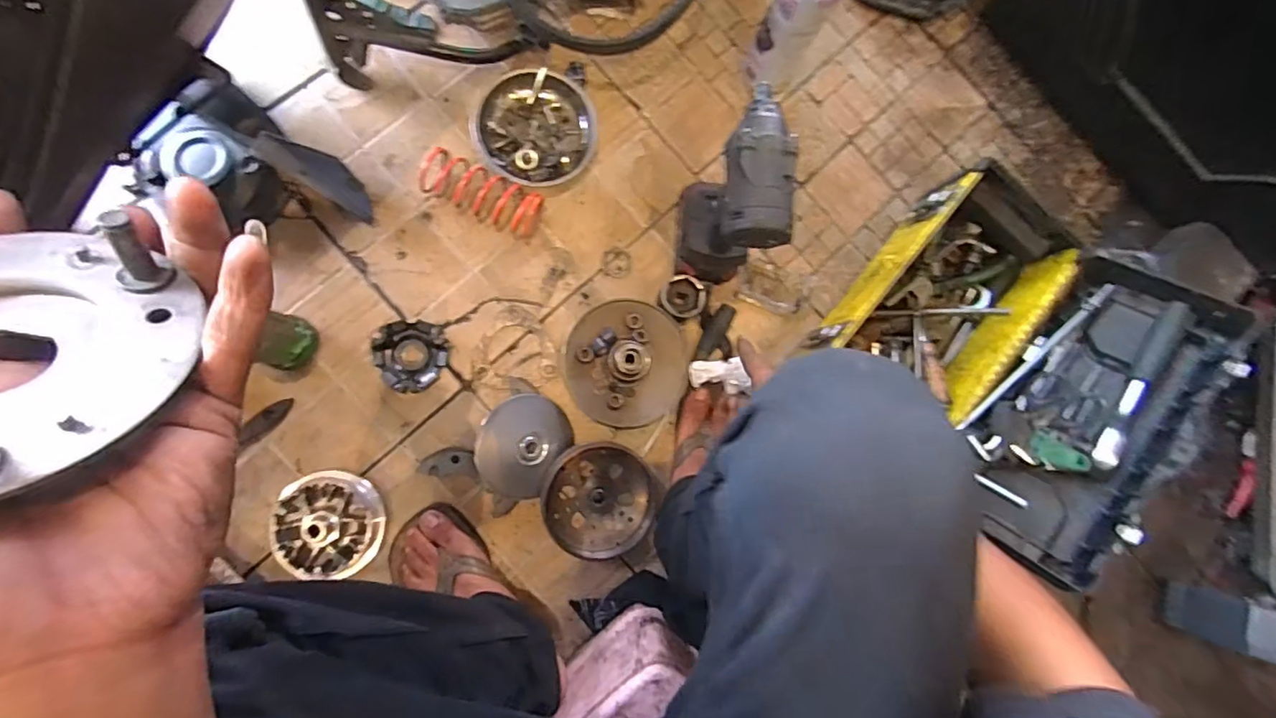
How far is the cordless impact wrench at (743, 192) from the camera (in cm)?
61.7
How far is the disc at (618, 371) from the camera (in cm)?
67.3
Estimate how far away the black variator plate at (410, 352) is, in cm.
66.9
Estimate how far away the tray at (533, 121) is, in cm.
70.8
